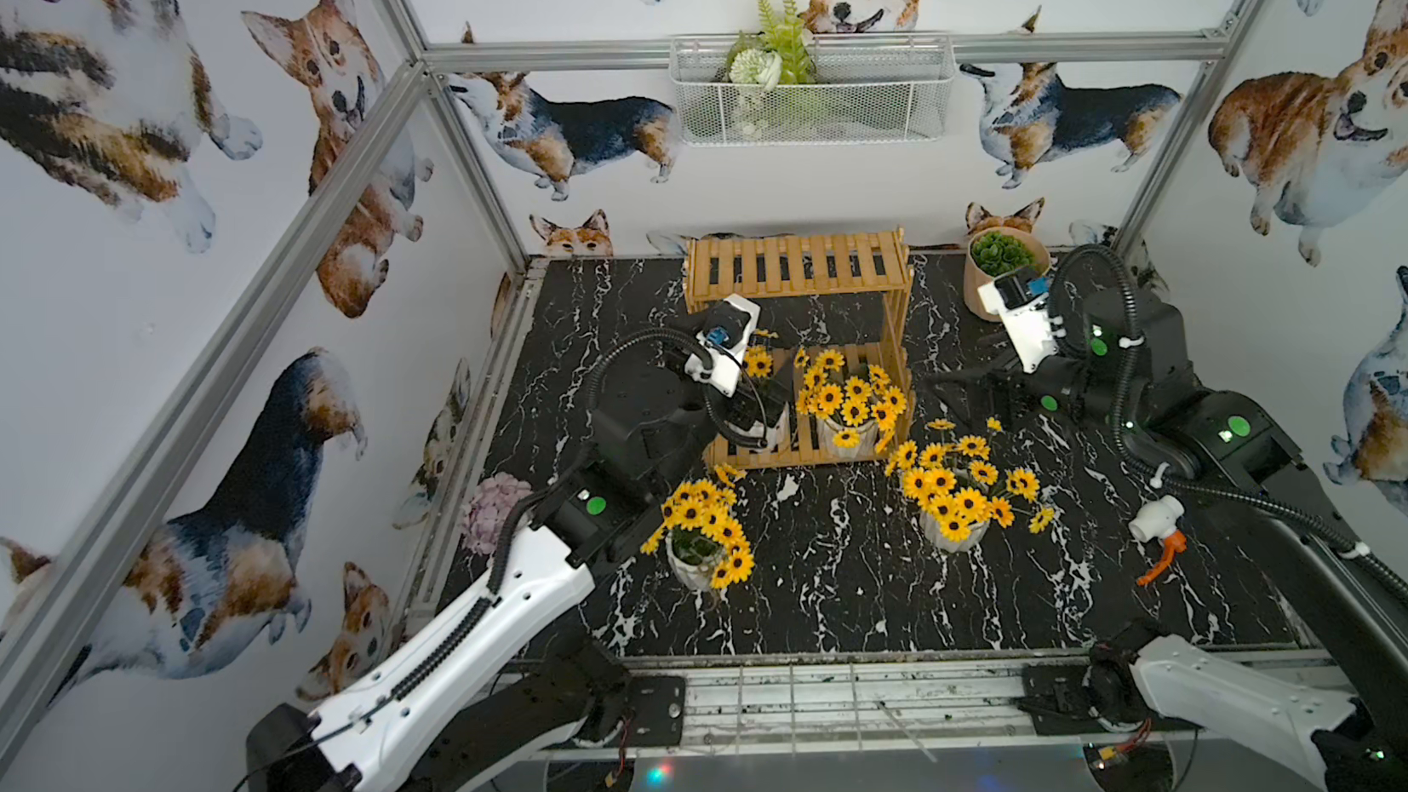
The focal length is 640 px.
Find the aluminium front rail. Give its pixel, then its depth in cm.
(964, 703), 76.7 cm
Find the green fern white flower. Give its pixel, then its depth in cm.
(780, 53), 83.5 cm
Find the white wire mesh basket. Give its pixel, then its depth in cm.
(887, 87), 86.0 cm
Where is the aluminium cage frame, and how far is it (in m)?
(364, 152), 0.787 m
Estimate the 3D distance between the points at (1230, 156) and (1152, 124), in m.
0.143
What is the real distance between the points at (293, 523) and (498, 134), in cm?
64.4
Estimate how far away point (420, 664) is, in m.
0.432
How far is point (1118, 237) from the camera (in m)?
1.255
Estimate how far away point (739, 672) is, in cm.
78.6
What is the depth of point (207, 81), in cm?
60.3
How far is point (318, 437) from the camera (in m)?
0.731
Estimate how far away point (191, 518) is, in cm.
57.1
